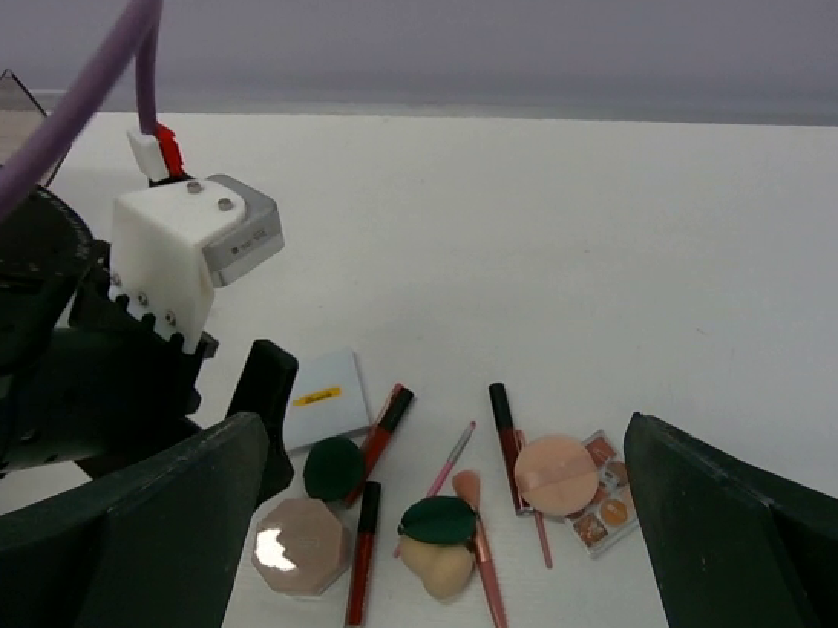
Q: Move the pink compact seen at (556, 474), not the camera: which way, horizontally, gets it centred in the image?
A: Left
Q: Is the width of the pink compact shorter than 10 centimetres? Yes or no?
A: Yes
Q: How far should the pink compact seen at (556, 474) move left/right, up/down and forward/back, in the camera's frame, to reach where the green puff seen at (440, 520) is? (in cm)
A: Left by 8.3 centimetres, down by 2.8 centimetres, back by 1.5 centimetres
